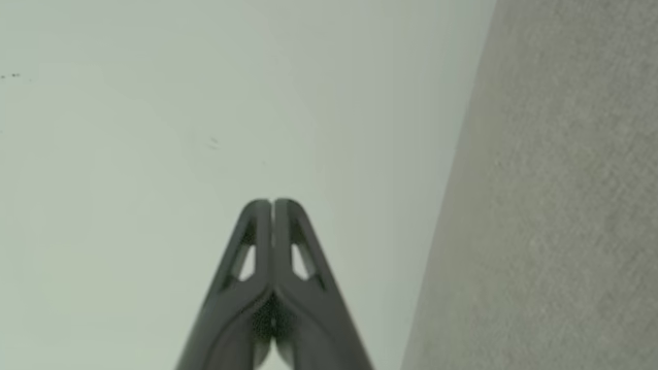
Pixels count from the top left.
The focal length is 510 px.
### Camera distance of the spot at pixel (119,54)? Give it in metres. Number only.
0.577

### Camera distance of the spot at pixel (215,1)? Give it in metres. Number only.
0.550

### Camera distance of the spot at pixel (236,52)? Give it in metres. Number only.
0.585

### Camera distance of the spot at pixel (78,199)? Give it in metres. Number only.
0.687

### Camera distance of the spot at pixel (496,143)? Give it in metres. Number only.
0.350

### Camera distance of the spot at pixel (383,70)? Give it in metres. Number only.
0.609

